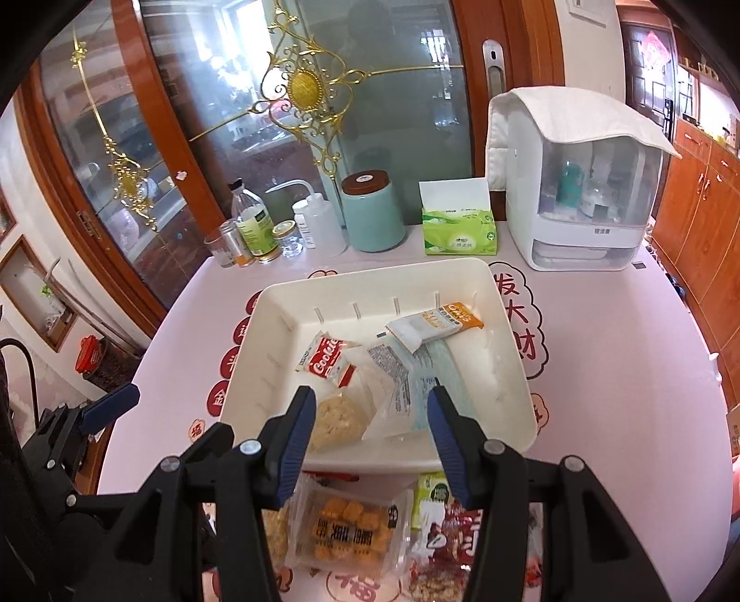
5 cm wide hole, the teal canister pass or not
nope
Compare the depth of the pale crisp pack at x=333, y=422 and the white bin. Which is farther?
the white bin
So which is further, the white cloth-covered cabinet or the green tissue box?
the green tissue box
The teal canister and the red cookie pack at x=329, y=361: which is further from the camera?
the teal canister
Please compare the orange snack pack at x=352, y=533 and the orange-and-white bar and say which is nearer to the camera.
the orange snack pack
